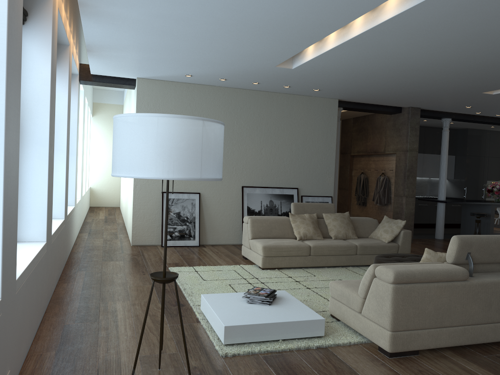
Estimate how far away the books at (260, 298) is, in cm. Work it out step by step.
Edge pixels: (248, 299), (276, 296)
Actual size ~ 27.1 cm
Size in the image = sqrt((276 - 248)**2 + (299 - 296)**2) = 28 px
Focal length ~ 430 px
Distance from the camera = focal length * actual size / size in the image = 430 * 27.1 / 28 = 416.2 cm
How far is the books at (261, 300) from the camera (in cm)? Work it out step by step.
Edge pixels: (246, 300), (276, 297)
Actual size ~ 28.9 cm
Size in the image = sqrt((276 - 246)**2 + (300 - 297)**2) = 30 px
Distance from the camera = focal length * actual size / size in the image = 430 * 28.9 / 30 = 414.2 cm
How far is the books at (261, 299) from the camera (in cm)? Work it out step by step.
Edge pixels: (242, 298), (276, 296)
Actual size ~ 32.9 cm
Size in the image = sqrt((276 - 242)**2 + (298 - 296)**2) = 34 px
Distance from the camera = focal length * actual size / size in the image = 430 * 32.9 / 34 = 416.1 cm
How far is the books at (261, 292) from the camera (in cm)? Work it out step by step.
Edge pixels: (244, 293), (274, 295)
Actual size ~ 28.9 cm
Size in the image = sqrt((274 - 244)**2 + (295 - 293)**2) = 30 px
Distance from the camera = focal length * actual size / size in the image = 430 * 28.9 / 30 = 414.2 cm
